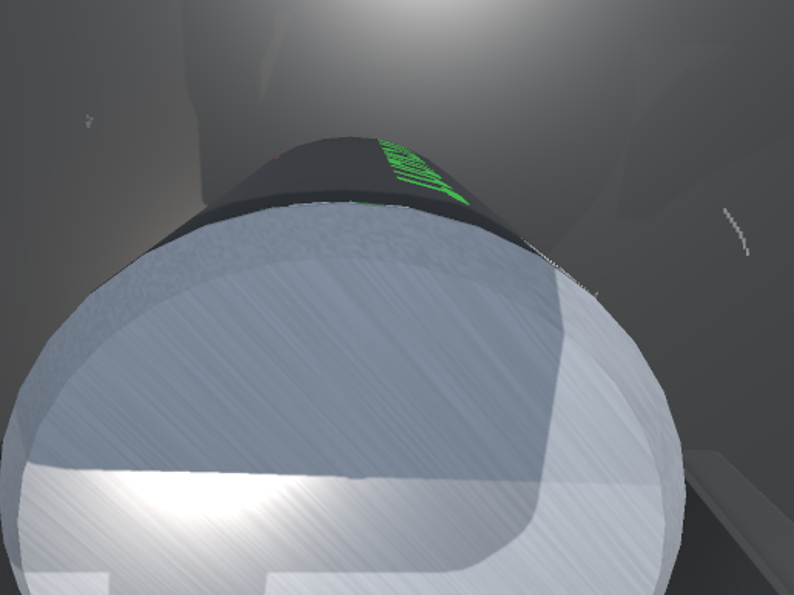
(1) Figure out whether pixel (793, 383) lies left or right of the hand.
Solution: Right
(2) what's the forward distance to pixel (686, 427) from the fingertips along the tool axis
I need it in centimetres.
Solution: 8.7 cm
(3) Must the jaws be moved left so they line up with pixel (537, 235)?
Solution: No
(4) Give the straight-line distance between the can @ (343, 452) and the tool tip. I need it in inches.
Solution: 1.1 in
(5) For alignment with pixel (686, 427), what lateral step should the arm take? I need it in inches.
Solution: Right by 3.9 in
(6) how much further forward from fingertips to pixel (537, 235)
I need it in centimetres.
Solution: 9.1 cm
